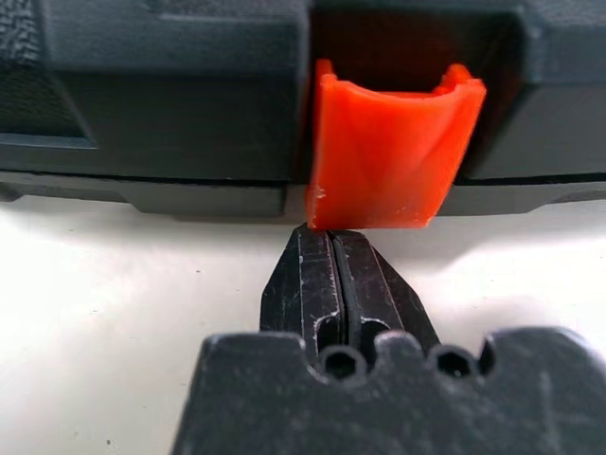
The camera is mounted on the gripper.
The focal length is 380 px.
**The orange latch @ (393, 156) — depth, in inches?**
2.5 inches

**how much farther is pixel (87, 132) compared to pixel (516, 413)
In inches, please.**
0.8 inches

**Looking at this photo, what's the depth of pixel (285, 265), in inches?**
2.9 inches

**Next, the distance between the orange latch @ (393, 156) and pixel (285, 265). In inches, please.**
1.1 inches

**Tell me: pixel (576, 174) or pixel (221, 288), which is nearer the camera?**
pixel (576, 174)

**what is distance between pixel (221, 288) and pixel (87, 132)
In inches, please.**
2.1 inches

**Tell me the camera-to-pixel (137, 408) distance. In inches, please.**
3.6 inches

